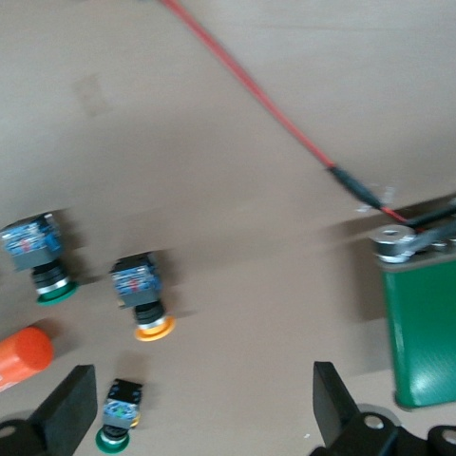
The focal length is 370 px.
Q1. Camera-to-orange cylinder at (x=21, y=355) range? Answer in mm.
A1. 349

Q2. Would you say the orange cylinder at (x=21, y=355) is left or right of the gripper?
A2. left

